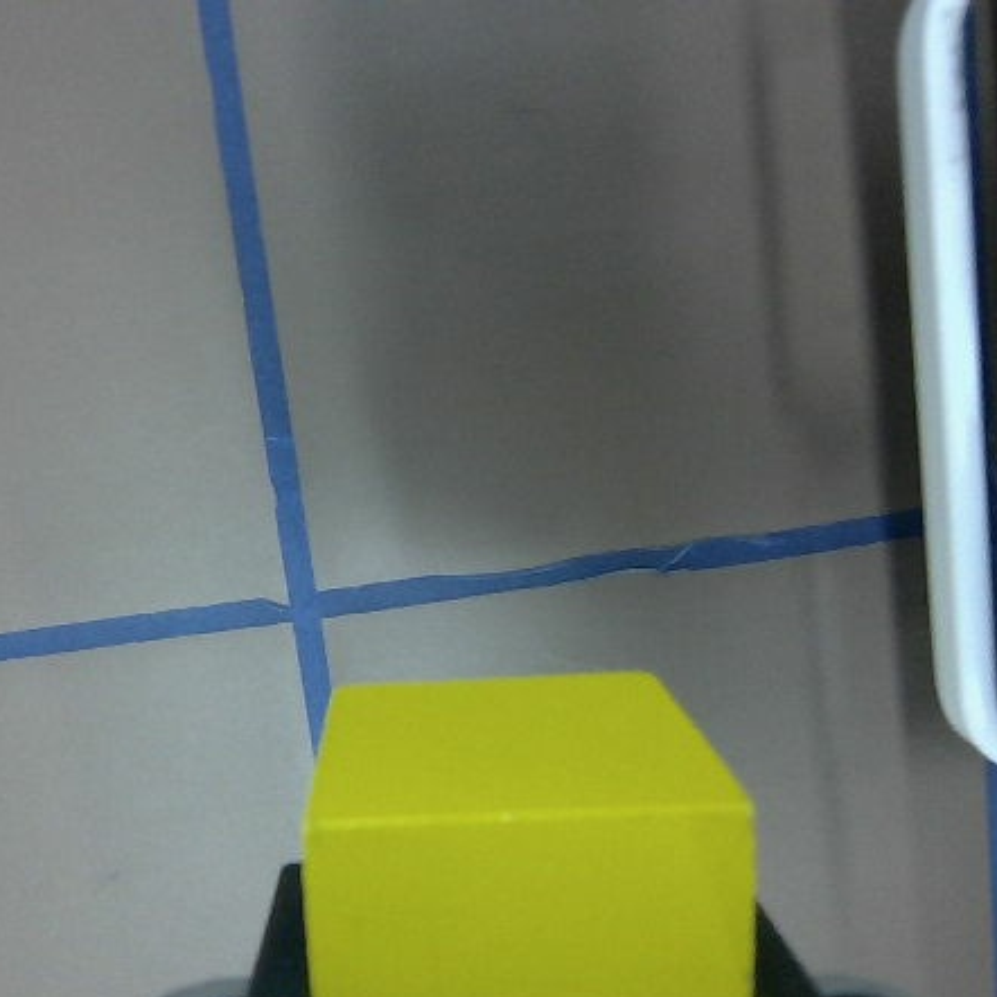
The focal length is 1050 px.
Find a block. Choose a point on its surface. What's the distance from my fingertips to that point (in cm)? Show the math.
Where the fingertips would meet: at (508, 920), depth ~ 16.0 cm
Block: at (528, 878), depth ~ 11.4 cm
Forward = object depth - fingertip depth = 11.4 - 16.0 = -4.6 cm
Right of the fingertips ~ -0.1 cm
Down from the fingertips ~ -2.1 cm
Total distance = sqrt(forward**2 + right**2 + down**2) = sqrt((-4.6)**2 + (-0.1)**2 + (-2.1)**2) = 5.1 cm
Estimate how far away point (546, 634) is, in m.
0.375
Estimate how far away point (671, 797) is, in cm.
11.5
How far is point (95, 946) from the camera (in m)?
0.392
